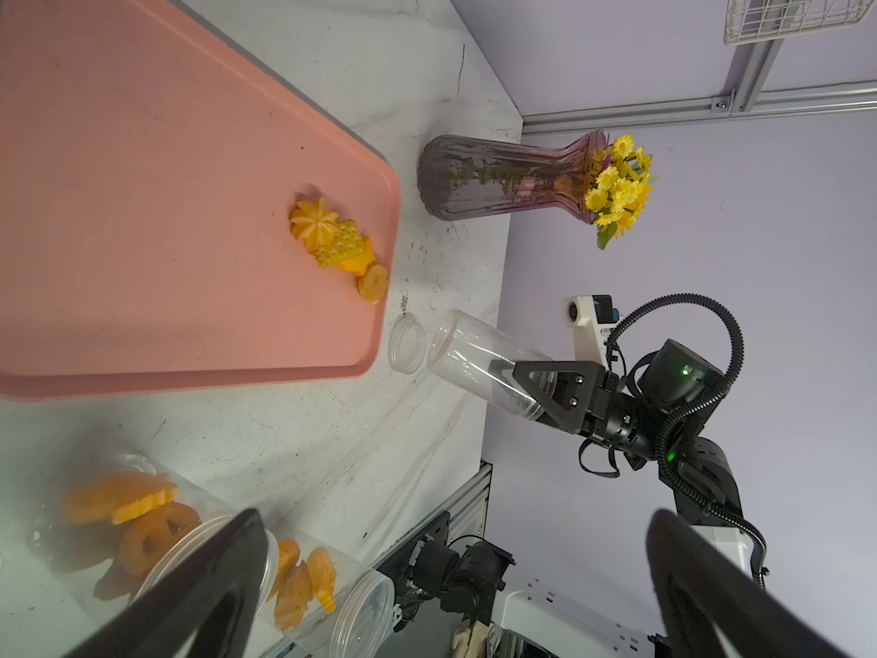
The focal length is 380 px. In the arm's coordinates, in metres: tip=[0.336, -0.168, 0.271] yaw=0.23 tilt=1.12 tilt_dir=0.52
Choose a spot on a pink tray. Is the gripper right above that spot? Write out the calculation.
Pink tray: pixel (135, 276)
Where the gripper would land: (53, 369)
Gap right in the picture ≈ 0.043 m
Gap up in the picture ≈ 0.043 m
Picture right, in the arm's axes = (cos(yaw), sin(yaw)) = (cos(0.23), sin(0.23)) = (0.974, 0.228)
Picture up, in the arm's axes = (-sin(yaw), cos(yaw)) = (-0.228, 0.974)
Move = gap right × picture right + gap up × picture up = 0.043 × (0.974, 0.228) + 0.043 × (-0.228, 0.974) = (0.032, 0.052) m
Goal = tip + move = (0.336, -0.168) + (0.032, 0.052) = (0.368, -0.116) m
Distance to move = √(0.032² + 0.052²) = 0.061 m
Lined up (within 0.02 m)? 0.061 ≥ 0.02, so no
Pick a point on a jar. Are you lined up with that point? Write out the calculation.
Jar: pixel (108, 560)
Where the gripper would land: (53, 369)
Gap right in the picture ≈ -0.010 m (measured parallel to the ground, though from here the point appears right of the landing spot)
Gap up in the picture ≈ -0.085 m
Picture right, in the arm's axes = (cos(yaw), sin(yaw)) = (cos(0.23), sin(0.23)) = (0.974, 0.228)
Picture up, in the arm's axes = (-sin(yaw), cos(yaw)) = (-0.228, 0.974)
Move = gap right × picture right + gap up × picture up = -0.010 × (0.974, 0.228) + (-0.085) × (-0.228, 0.974) = (0.010, -0.085) m
Goal = tip + move = (0.336, -0.168) + (0.010, -0.085) = (0.346, -0.253) m
Distance to move = √(0.010² + (-0.085)²) = 0.086 m
Lined up (within 0.02 m)? 0.086 ≥ 0.02, so no
